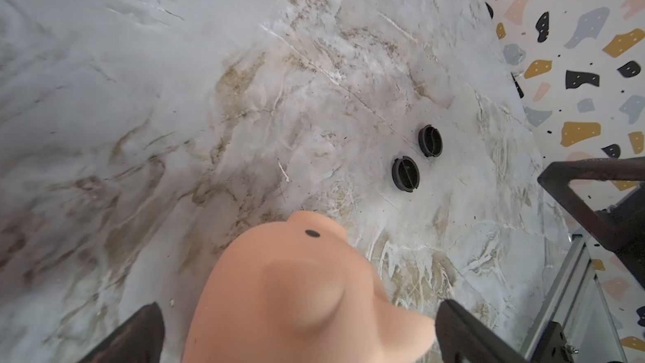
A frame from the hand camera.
Question: in gripper-cam coordinates, is the peach-pink piggy bank an up move or a down move?
(1) up
(2) down
Answer: 2

Question: The peach-pink piggy bank: how far in front of the fingers, along the direction the hand points?
Answer: 0.5 centimeters

Question: What's the left-right separation from the fingertips to the peach-pink piggy bank?
Answer: Left: 0.1 centimeters

